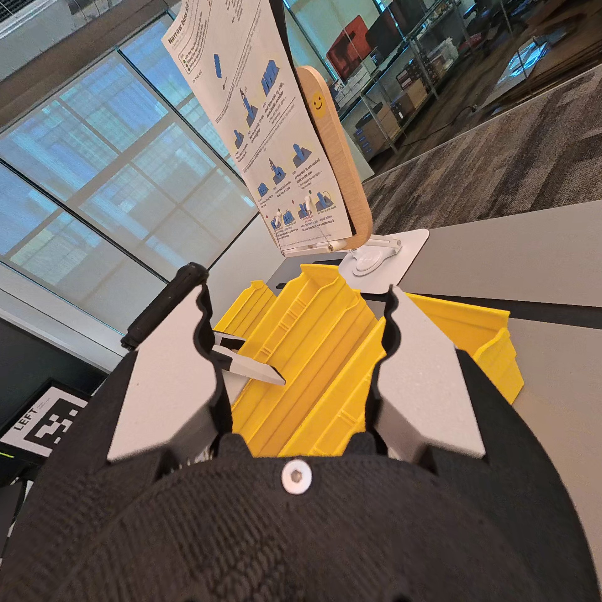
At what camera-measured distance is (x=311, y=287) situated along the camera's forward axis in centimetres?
40.6

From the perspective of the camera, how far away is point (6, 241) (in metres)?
2.281

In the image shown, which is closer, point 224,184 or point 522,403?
point 522,403

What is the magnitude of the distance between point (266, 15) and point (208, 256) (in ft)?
9.802

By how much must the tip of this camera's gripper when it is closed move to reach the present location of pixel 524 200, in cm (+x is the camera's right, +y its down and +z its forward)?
(117.1, -51.4, 116.7)

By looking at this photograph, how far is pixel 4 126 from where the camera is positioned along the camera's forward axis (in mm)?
2189

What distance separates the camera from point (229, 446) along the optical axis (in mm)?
58

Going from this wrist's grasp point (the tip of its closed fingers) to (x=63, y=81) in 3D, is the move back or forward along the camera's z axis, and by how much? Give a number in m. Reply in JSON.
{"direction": "forward", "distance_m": 2.176}

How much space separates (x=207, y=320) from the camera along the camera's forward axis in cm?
10.2

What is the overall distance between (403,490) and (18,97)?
3.699m

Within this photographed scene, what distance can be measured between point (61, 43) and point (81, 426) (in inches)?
147.14

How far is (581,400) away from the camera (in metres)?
0.204

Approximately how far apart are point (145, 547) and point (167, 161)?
3508mm

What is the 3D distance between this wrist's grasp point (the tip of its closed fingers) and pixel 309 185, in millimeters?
291

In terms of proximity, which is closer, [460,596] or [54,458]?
[460,596]

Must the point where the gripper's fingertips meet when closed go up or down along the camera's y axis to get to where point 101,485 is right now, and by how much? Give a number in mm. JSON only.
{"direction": "down", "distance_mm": 52}

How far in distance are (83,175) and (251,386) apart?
3.313 m

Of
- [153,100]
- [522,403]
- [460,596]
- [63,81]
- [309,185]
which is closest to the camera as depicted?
[460,596]

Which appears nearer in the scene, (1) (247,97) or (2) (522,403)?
(2) (522,403)

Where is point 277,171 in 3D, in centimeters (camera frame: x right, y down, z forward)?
(-4.2, -22.9, 44.5)

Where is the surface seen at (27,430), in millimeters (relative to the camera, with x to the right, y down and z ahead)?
(-858, 407, 791)

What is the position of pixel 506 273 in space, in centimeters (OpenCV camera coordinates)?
(26.1, -3.4, 32.0)

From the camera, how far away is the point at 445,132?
8.770 ft

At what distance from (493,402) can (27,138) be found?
3.686 metres

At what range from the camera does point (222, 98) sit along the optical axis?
46.7 cm

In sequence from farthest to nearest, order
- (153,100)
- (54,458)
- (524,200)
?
(153,100) → (524,200) → (54,458)

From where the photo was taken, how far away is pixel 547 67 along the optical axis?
1.789 meters
